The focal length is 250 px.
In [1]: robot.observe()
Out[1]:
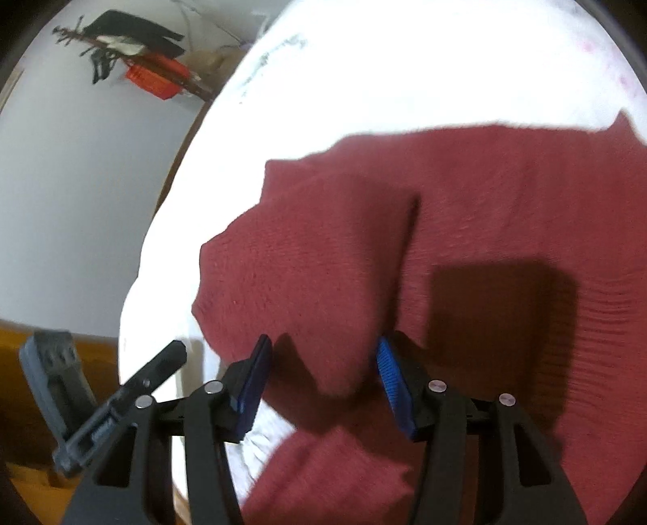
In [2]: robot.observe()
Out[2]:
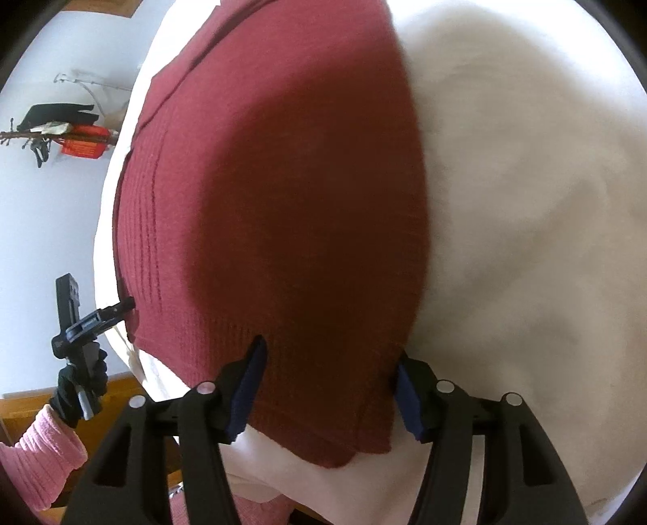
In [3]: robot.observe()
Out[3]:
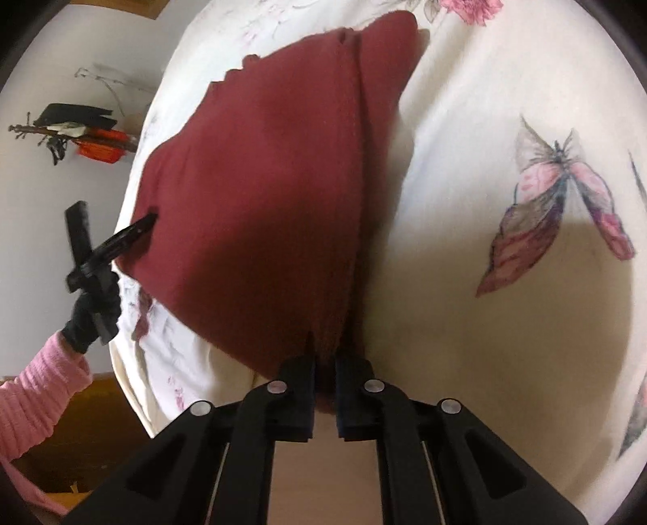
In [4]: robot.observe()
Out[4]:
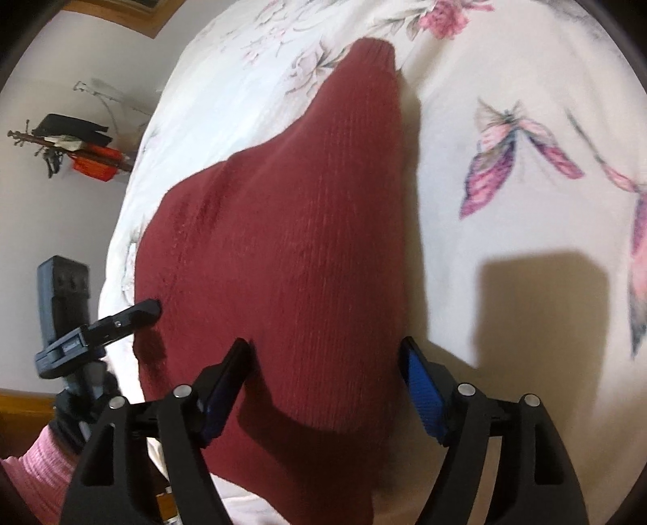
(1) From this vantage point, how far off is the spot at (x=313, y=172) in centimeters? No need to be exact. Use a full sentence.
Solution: The depth at the spot at (x=313, y=172) is 12 cm.
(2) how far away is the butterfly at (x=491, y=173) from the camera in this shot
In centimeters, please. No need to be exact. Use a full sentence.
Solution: The z-distance from the camera to the butterfly at (x=491, y=173) is 12 cm.
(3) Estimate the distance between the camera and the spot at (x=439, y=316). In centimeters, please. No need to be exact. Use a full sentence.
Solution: Measured from the camera, the spot at (x=439, y=316) is 13 cm away.
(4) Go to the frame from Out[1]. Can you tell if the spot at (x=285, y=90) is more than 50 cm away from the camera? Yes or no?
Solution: No.
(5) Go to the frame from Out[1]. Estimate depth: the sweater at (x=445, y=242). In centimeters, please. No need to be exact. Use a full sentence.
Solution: The camera sees the sweater at (x=445, y=242) at a depth of 12 cm.
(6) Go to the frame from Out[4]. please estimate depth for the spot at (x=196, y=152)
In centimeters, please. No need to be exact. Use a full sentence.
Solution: In camera coordinates, the spot at (x=196, y=152) has a depth of 36 cm.
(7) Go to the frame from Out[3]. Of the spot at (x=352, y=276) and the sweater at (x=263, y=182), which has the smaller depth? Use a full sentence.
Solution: Weighing the spot at (x=352, y=276) against the sweater at (x=263, y=182) for camera distance, the nearer is the spot at (x=352, y=276).
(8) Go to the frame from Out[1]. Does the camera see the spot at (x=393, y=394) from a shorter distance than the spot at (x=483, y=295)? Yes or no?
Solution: Yes.
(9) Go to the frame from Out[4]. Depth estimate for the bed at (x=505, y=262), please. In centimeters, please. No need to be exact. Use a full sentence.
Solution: The bed at (x=505, y=262) has a depth from the camera of 11 cm.
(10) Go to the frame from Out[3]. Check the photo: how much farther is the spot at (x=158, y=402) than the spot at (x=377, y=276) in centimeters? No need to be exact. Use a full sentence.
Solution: Along the viewing axis, the spot at (x=158, y=402) lies beyond the spot at (x=377, y=276) by 18 cm.
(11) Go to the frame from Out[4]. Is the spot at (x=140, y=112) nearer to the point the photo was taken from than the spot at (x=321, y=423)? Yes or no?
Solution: No.
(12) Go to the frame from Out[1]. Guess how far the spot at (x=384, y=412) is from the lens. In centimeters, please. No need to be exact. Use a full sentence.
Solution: The estimated depth of the spot at (x=384, y=412) from the camera is 12 cm.
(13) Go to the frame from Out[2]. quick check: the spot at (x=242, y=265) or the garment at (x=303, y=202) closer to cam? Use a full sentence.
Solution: Of the spot at (x=242, y=265) and the garment at (x=303, y=202), the camera is closer to the garment at (x=303, y=202).
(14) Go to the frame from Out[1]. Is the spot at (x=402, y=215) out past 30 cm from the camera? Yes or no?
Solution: No.
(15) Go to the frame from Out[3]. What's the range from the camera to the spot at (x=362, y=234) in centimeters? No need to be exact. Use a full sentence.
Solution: The depth at the spot at (x=362, y=234) is 13 cm.
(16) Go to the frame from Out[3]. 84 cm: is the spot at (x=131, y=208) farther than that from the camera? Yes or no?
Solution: No.
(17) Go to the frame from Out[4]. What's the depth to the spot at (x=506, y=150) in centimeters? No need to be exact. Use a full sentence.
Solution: The camera is separated from the spot at (x=506, y=150) by 11 cm.
